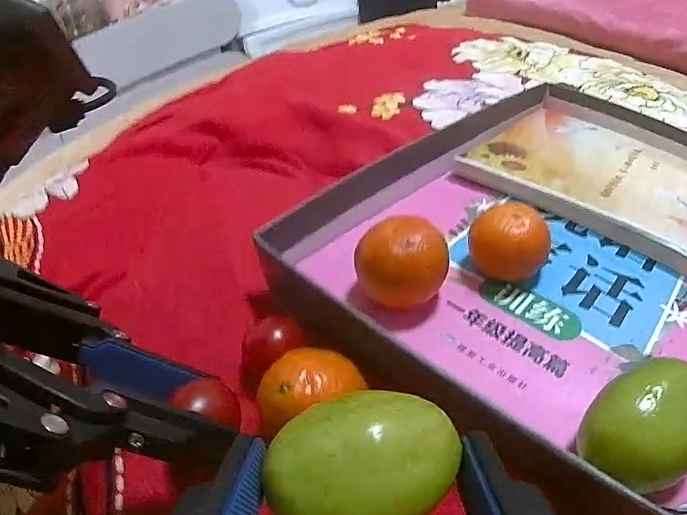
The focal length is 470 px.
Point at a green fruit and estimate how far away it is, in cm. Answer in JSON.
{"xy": [362, 464], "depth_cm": 9.8}
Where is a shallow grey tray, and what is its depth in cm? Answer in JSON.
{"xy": [577, 488], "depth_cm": 12.4}
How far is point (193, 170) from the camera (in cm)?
34.3
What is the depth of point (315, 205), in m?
0.23
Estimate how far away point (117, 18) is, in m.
0.95
